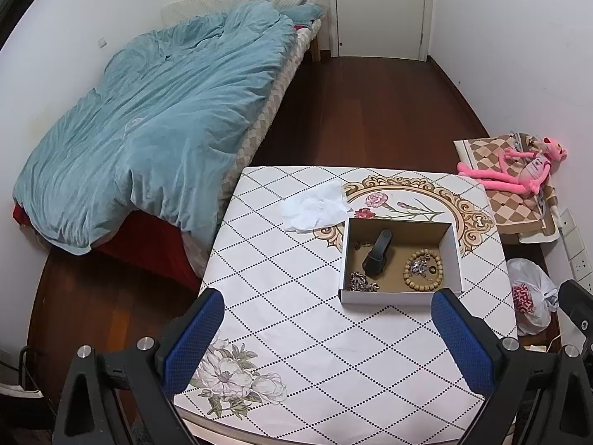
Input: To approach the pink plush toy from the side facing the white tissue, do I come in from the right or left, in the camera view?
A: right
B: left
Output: B
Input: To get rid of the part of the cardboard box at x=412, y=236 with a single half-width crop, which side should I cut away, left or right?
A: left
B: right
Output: B
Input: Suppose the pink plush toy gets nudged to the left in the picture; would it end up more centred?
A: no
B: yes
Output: B
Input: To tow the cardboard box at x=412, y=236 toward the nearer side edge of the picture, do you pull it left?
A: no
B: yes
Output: A
